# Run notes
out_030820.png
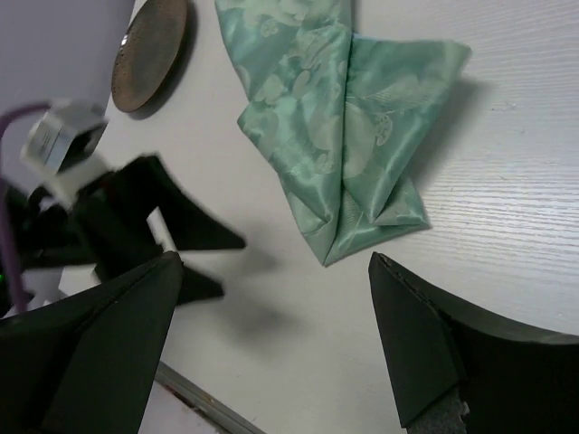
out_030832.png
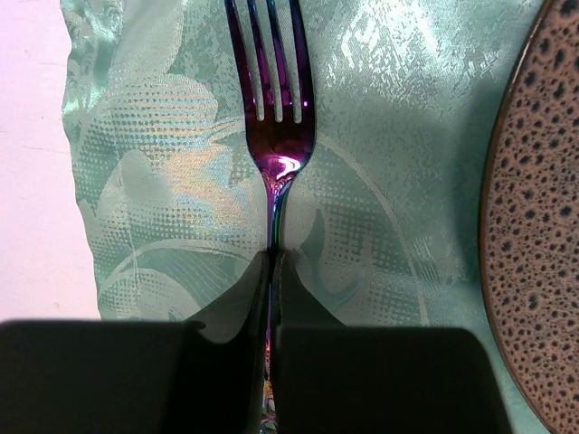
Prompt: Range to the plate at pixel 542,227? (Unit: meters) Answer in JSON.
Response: {"estimate_m": 0.101}

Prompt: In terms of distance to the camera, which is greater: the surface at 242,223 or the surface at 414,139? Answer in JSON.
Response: {"estimate": "surface at 242,223"}

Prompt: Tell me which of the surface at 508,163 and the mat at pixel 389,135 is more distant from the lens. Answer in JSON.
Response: {"estimate": "mat at pixel 389,135"}

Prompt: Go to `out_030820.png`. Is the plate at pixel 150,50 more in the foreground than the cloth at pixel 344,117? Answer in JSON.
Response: {"estimate": false}

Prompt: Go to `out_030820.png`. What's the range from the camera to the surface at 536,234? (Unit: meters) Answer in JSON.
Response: {"estimate_m": 0.247}

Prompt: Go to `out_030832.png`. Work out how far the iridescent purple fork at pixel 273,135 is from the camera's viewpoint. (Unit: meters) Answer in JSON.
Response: {"estimate_m": 0.125}

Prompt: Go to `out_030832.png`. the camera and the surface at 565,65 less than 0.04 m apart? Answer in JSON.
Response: {"estimate": false}

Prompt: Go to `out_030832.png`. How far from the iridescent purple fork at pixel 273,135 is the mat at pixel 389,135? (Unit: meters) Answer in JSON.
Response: {"estimate_m": 0.039}

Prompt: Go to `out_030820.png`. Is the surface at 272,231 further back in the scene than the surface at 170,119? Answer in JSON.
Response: {"estimate": false}

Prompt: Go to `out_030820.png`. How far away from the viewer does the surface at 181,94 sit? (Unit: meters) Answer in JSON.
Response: {"estimate_m": 0.583}

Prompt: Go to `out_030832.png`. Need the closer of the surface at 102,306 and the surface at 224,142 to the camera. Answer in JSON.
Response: {"estimate": "surface at 224,142"}

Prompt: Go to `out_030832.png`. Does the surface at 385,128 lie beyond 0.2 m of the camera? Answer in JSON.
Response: {"estimate": false}

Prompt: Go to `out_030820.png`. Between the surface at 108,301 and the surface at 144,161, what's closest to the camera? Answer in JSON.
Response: {"estimate": "surface at 108,301"}

